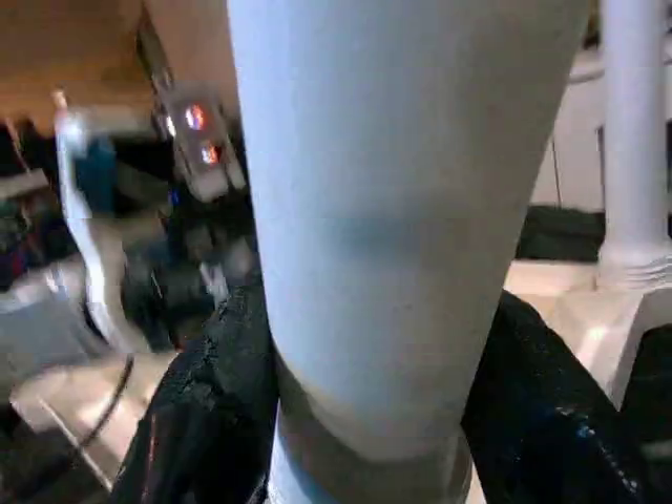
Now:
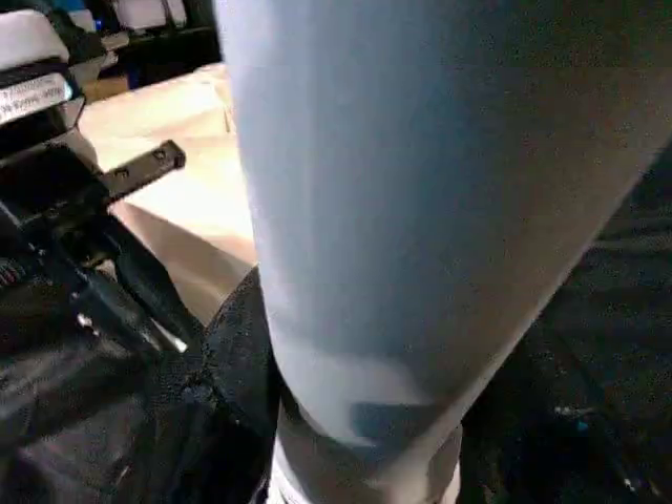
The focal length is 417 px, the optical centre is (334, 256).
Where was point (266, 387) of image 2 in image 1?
on the gripper
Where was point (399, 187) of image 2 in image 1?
out of view
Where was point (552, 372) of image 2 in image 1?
on the gripper
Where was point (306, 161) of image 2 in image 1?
out of view
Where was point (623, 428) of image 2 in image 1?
on the gripper
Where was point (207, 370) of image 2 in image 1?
on the gripper
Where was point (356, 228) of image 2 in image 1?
out of view
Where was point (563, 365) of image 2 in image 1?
on the gripper
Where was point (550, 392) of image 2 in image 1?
on the gripper
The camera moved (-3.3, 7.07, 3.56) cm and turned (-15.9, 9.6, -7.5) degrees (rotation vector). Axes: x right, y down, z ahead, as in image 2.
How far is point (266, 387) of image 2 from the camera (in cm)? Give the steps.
In image 1: it moves with the camera, so can't triangulate
Depth ~ 7.1 cm
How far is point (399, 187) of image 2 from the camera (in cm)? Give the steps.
In image 1: out of view, so can't triangulate
Depth ~ 4.4 cm
